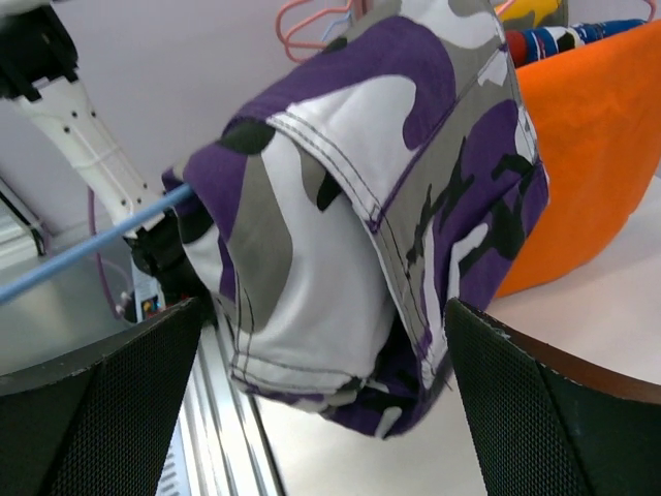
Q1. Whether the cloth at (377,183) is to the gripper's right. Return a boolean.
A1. True

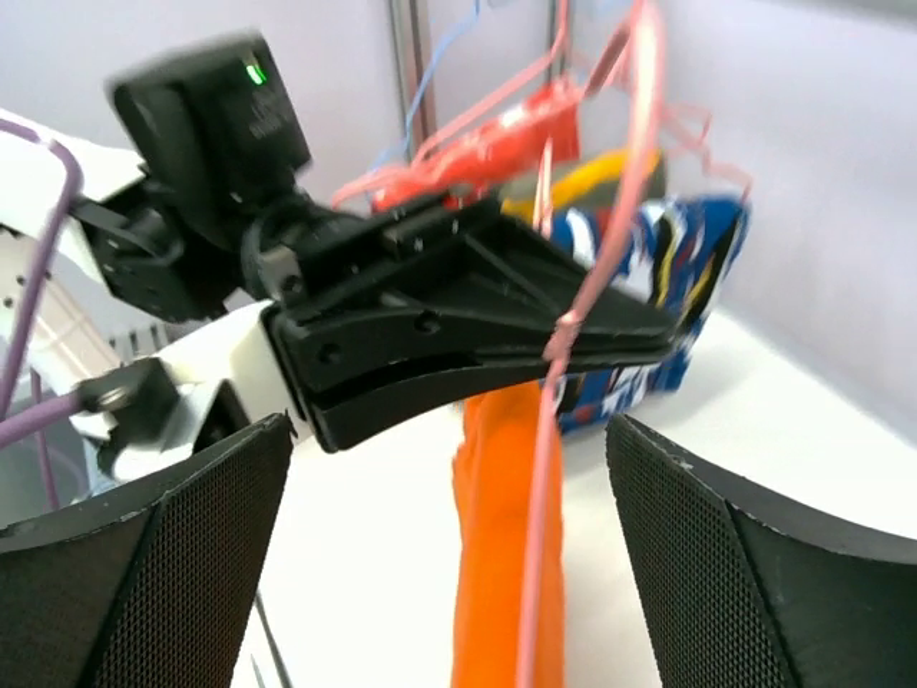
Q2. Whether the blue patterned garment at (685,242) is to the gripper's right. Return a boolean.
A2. True

